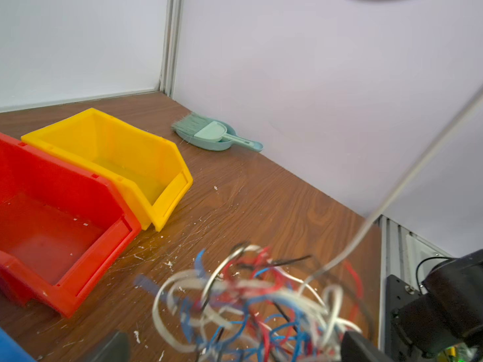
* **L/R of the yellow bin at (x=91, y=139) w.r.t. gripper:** left
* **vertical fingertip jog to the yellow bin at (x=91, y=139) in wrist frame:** up: 0.021 m
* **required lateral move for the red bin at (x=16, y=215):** left
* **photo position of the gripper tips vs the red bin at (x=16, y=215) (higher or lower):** lower
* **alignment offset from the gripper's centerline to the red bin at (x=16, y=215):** left: 0.268 m; down: 0.042 m
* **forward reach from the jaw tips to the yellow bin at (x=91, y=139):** 0.305 m
